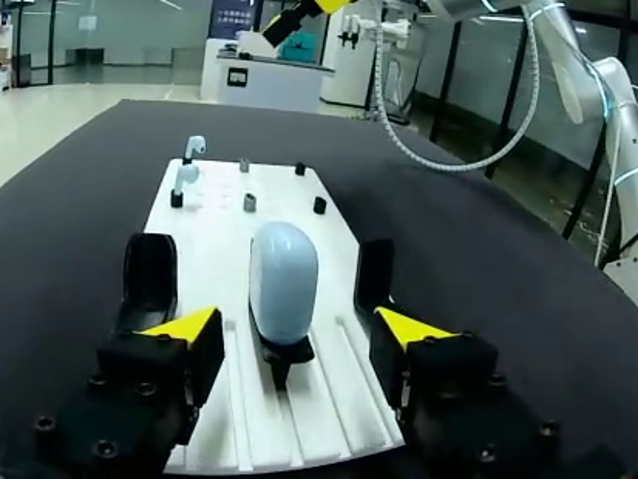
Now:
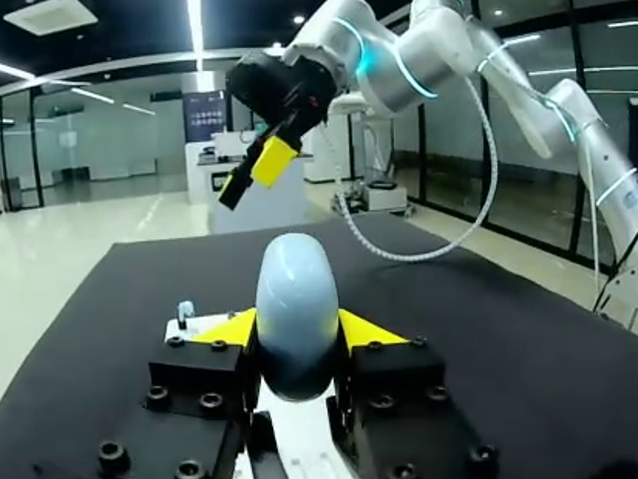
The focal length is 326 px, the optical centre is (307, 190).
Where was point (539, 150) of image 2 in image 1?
[572, 113]
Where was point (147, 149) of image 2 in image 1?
[166, 40]
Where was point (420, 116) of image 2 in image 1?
[449, 66]
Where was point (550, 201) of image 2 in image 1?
[551, 188]
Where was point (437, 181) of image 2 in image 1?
[450, 134]
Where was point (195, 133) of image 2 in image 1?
[219, 30]
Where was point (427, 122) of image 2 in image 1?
[453, 74]
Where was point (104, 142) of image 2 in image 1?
[124, 29]
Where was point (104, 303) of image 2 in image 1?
[101, 144]
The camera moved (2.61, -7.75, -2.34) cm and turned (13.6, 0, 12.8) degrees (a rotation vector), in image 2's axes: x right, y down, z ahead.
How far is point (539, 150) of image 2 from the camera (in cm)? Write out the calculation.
In image 1: (572, 113)
Lens distortion: too large to triangulate
Depth by eye ~ 59.3 cm
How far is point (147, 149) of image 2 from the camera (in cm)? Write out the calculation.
In image 1: (166, 40)
Lens distortion: too large to triangulate
Depth by eye ~ 470.3 cm
